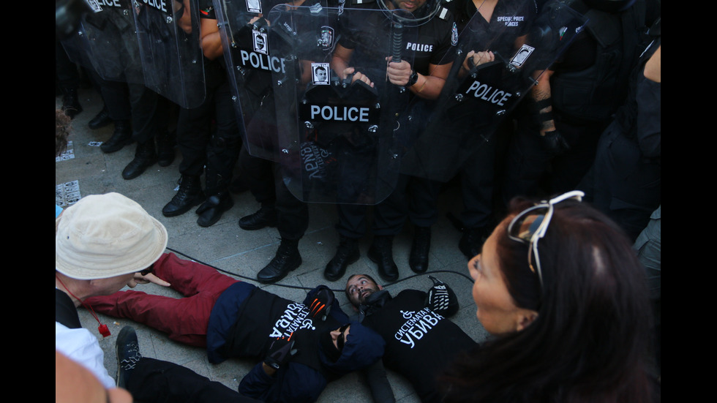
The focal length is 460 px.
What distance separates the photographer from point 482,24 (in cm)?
225

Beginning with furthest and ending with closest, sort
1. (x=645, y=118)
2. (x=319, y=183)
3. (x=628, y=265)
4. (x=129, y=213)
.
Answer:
1. (x=319, y=183)
2. (x=645, y=118)
3. (x=129, y=213)
4. (x=628, y=265)

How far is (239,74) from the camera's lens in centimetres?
242

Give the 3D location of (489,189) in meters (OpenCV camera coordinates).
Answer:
(0.86, -0.08, 3.07)

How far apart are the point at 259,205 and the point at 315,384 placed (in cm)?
168

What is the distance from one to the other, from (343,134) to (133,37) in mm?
1762

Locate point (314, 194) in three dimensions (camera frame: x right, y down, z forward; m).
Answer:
(-0.25, -0.04, 2.67)

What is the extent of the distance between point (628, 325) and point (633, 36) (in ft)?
7.14

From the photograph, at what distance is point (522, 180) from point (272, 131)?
1.64 metres

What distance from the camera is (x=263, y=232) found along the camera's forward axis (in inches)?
130

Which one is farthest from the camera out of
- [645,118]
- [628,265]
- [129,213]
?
[645,118]

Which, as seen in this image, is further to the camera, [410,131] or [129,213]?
[410,131]

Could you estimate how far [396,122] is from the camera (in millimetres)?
2314

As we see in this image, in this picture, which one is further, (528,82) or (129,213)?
(528,82)

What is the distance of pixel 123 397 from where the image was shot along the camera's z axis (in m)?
0.76

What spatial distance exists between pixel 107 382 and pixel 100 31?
266cm

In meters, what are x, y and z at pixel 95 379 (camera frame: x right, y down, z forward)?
(-0.40, 0.27, 0.71)

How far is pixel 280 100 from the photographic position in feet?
7.48

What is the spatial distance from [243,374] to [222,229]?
3.89 ft

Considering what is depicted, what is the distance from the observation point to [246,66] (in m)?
2.36

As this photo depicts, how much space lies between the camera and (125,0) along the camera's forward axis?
2898 mm

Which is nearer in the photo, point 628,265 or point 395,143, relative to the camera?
point 628,265

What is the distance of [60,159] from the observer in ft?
12.5
